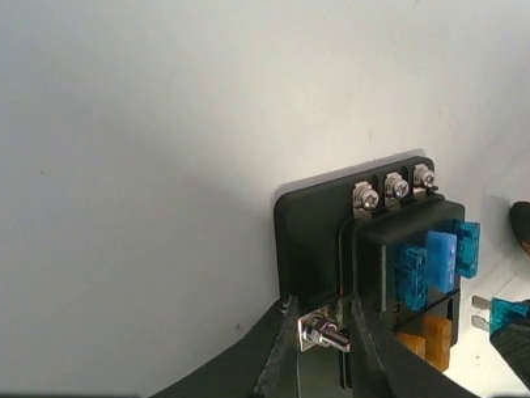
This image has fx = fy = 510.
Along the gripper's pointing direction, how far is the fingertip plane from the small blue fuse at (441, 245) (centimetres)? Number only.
1.9
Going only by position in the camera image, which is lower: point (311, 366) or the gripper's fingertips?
point (311, 366)
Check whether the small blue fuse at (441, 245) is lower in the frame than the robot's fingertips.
no
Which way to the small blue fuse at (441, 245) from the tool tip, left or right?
right
